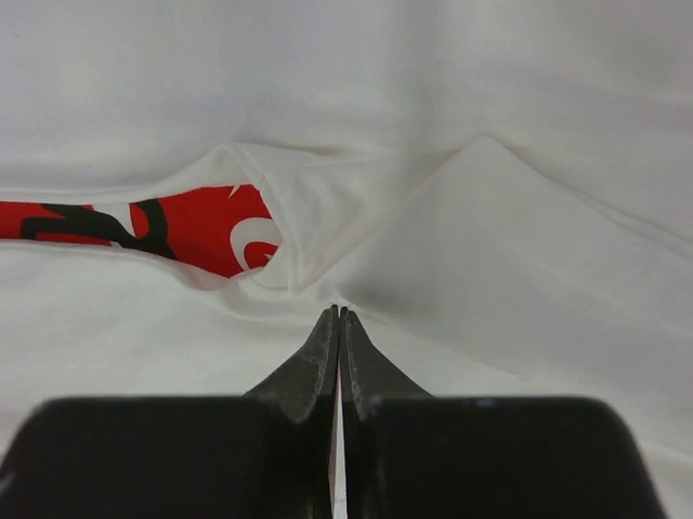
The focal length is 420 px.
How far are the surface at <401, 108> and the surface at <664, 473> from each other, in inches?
approximately 8.0 in
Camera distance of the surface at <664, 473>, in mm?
approximately 193 mm
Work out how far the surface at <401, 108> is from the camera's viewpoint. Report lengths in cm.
approximately 14.9 cm
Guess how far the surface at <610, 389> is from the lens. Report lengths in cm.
approximately 18.0 cm
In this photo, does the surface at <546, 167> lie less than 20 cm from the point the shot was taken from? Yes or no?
yes
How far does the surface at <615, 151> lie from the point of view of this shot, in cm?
approximately 14.7 cm
